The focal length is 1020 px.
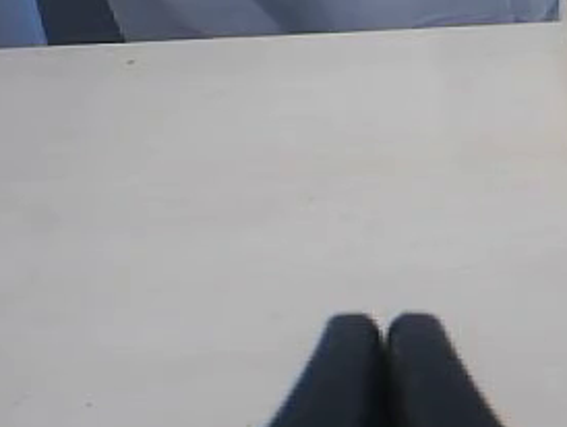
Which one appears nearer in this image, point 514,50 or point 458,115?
point 458,115

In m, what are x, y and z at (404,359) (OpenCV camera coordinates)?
(0.012, 0.015, 0.104)

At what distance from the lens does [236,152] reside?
22.23 inches

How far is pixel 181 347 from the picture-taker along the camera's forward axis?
43.2 cm

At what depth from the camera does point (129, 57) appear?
27.19 inches

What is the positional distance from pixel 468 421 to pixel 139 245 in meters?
0.414

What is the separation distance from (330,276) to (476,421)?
0.369 meters

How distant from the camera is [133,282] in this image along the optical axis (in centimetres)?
47.4

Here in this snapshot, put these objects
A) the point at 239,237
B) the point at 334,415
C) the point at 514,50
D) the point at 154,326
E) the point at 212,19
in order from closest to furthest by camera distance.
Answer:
1. the point at 334,415
2. the point at 154,326
3. the point at 239,237
4. the point at 514,50
5. the point at 212,19

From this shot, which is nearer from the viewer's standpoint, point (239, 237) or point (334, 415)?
point (334, 415)

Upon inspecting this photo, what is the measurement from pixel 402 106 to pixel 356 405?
1.655ft

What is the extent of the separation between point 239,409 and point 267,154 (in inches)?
7.57

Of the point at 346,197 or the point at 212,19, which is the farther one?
the point at 212,19

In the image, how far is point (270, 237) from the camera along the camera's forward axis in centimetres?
49.2

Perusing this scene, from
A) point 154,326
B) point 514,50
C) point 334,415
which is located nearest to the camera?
point 334,415

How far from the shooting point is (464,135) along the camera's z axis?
0.555m

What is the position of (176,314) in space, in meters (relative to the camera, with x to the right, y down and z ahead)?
(-0.045, 0.042, 0.450)

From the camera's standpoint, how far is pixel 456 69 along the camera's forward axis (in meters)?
0.625

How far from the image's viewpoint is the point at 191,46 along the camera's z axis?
69.4 centimetres

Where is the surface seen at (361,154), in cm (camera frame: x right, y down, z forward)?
(4.2, -3.2, 54.9)

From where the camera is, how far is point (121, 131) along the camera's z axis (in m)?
0.599

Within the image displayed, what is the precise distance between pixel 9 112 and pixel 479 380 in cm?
36.2

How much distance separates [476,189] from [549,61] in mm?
159
